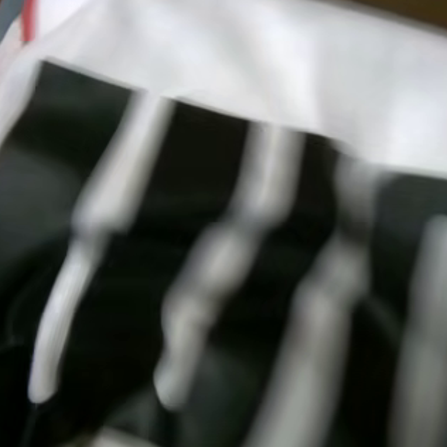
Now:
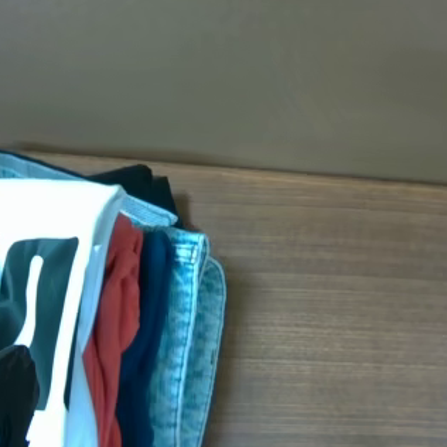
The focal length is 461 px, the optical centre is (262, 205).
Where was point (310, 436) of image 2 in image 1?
out of view
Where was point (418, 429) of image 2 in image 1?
out of view
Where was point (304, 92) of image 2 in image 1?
out of view
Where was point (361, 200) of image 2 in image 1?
out of view
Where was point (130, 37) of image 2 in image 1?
out of view
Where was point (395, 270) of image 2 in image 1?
out of view
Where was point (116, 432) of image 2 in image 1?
out of view
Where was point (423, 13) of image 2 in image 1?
out of view
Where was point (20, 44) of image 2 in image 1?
out of view
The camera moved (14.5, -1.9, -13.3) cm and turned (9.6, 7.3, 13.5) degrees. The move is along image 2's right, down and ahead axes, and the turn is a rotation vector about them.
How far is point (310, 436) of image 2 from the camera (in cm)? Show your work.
Match in image 1: out of view, so can't triangulate
Depth ≈ 34.1 cm
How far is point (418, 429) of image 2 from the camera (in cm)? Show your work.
Match in image 1: out of view, so can't triangulate
Depth ≈ 34.3 cm
